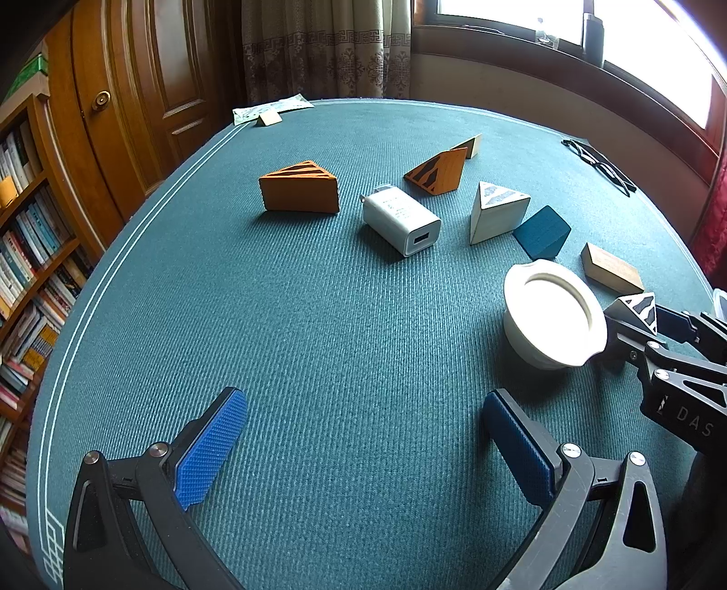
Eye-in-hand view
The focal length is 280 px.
The white round dish lies at roughly 0.114 m from the camera.
At its longest, the white USB charger measures roughly 0.050 m.
The white USB charger has a depth from the camera of 0.154 m.
